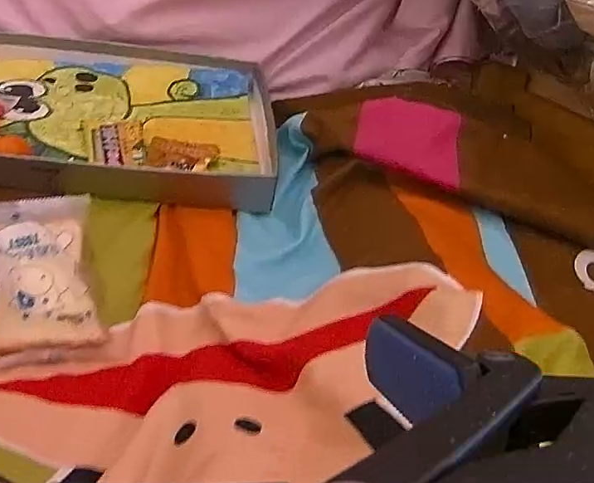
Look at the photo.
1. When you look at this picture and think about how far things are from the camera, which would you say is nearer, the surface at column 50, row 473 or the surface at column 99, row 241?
The surface at column 50, row 473
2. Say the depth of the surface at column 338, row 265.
43.6 centimeters
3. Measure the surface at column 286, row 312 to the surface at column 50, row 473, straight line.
18.6 centimeters
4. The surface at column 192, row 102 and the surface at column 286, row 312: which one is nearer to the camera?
The surface at column 286, row 312
